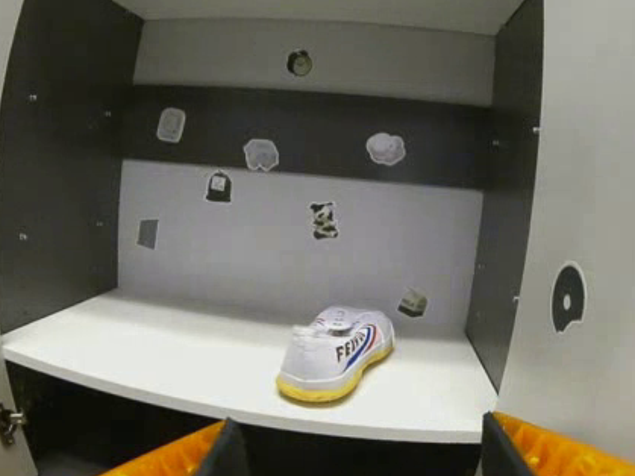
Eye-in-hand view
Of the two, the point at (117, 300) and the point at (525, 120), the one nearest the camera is the point at (525, 120).
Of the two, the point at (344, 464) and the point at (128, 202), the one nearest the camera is the point at (344, 464).
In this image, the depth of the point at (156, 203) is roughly 69.3 centimeters.
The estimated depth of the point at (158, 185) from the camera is 68.8 centimeters.
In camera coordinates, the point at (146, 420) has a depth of 64.3 centimeters.
